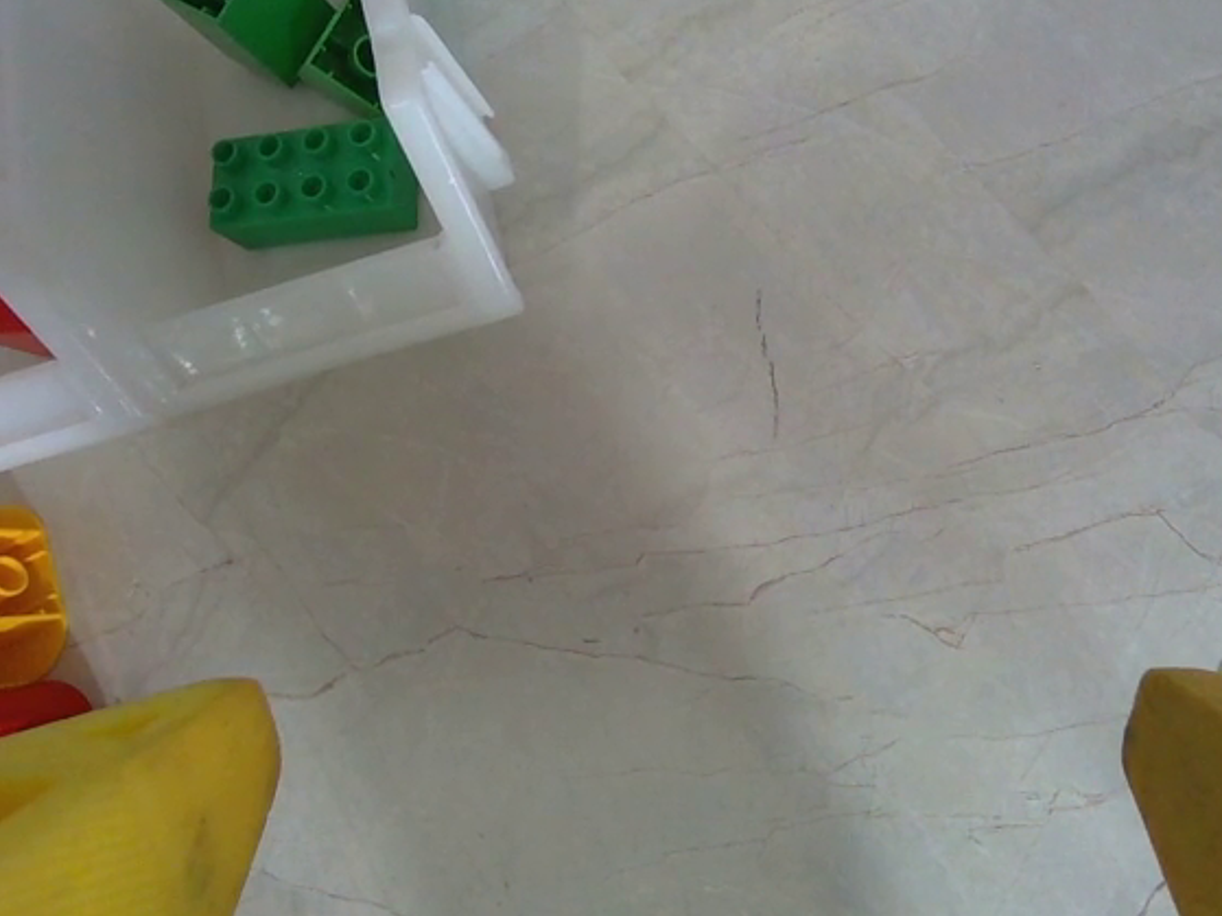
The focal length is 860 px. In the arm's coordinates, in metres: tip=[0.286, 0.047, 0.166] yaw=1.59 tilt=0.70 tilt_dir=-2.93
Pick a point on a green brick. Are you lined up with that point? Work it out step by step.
Green brick: pixel (337, 66)
Where the gripper would land, going straight down: (786, 645)
Error right in the image ≈ -0.137 m
Error up in the image ≈ 0.183 m
Image right, in the arm's axes = (cos(yaw), sin(yaw)) = (cos(1.59), sin(1.59)) = (-0.019, 1.000)
Image up, in the arm's axes = (-sin(yaw), cos(yaw)) = (-1.000, -0.019)
Move = error right × image right + error up × image up = -0.137 × (-0.019, 1.000) + 0.183 × (-1.000, -0.019) = (-0.180, -0.140) m
New position = tip + move = (0.286, 0.047) + (-0.180, -0.140) = (0.106, -0.093) m
Length of the move = √((-0.180)² + (-0.140)²) = 0.228 m
Lined up (within 0.02 m)? 0.228 ≥ 0.02, so no
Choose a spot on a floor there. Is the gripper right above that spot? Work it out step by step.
Floor there: pixel (936, 394)
Where the gripper would land, going straight down: (786, 645)
Error right in the image ≈ 0.045 m
Error up in the image ≈ 0.069 m
Image right, in the arm's axes = (cos(yaw), sin(yaw)) = (cos(1.59), sin(1.59)) = (-0.019, 1.000)
Image up, in the arm's axes = (-sin(yaw), cos(yaw)) = (-1.000, -0.019)
Move = error right × image right + error up × image up = 0.045 × (-0.019, 1.000) + 0.069 × (-1.000, -0.019) = (-0.070, 0.044) m
New position = tip + move = (0.286, 0.047) + (-0.070, 0.044) = (0.216, 0.091) m
Length of the move = √((-0.070)² + 0.044²) = 0.083 m
Lined up (within 0.02 m)? 0.083 ≥ 0.02, so no
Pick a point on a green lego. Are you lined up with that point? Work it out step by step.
Green lego: pixel (313, 182)
Where the gripper would land, going straight down: (786, 645)
Error right in the image ≈ -0.143 m
Error up in the image ≈ 0.143 m
Image right, in the arm's axes = (cos(yaw), sin(yaw)) = (cos(1.59), sin(1.59)) = (-0.019, 1.000)
Image up, in the arm's axes = (-sin(yaw), cos(yaw)) = (-1.000, -0.019)
Move = error right × image right + error up × image up = -0.143 × (-0.019, 1.000) + 0.143 × (-1.000, -0.019) = (-0.140, -0.146) m
New position = tip + move = (0.286, 0.047) + (-0.140, -0.146) = (0.146, -0.099) m
Length of the move = √((-0.140)² + (-0.146)²) = 0.202 m
Lined up (within 0.02 m)? 0.202 ≥ 0.02, so no
